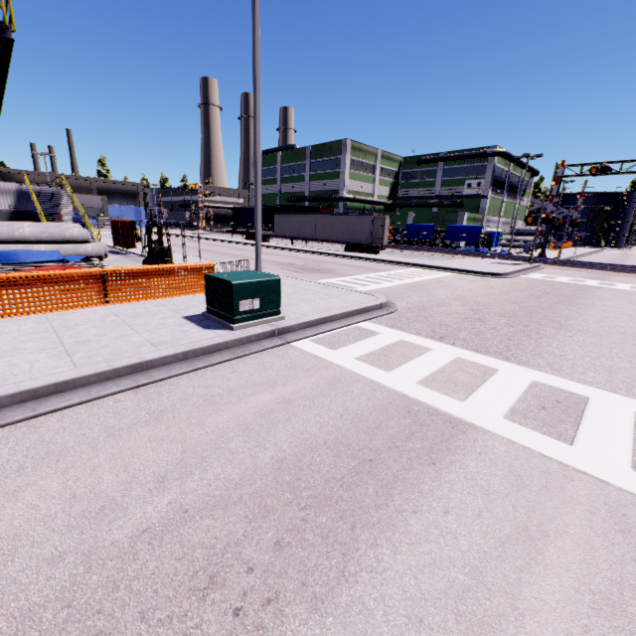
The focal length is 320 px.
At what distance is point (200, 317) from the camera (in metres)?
8.02

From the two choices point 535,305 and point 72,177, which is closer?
point 535,305

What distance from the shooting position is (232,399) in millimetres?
4883

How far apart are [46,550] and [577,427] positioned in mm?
6258

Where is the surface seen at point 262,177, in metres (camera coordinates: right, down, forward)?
(-11.03, -28.13, 63.62)

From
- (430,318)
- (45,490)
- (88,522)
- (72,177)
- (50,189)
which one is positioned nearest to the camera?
(88,522)

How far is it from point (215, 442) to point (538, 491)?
3674mm

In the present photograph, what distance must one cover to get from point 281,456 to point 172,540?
1.34m

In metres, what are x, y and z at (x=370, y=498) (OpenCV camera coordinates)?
(0.53, 1.83, 3.22)

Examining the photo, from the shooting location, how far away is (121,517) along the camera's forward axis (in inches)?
114

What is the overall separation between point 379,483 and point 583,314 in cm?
1174

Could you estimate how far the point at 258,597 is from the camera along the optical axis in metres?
2.33

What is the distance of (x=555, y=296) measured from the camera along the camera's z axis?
14.1m

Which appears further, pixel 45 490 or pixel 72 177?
pixel 72 177

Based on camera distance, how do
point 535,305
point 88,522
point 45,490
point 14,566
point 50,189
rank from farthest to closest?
point 50,189, point 535,305, point 45,490, point 88,522, point 14,566

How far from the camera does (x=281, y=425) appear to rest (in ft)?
14.1

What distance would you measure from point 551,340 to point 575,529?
657 cm

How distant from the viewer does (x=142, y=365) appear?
5.47m

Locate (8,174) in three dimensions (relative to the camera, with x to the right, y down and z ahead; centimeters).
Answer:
(-6279, -2913, 6450)

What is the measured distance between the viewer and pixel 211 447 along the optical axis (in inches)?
151

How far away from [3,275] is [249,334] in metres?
5.76

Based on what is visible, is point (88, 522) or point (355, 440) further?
point (355, 440)

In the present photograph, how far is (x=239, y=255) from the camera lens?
2520cm
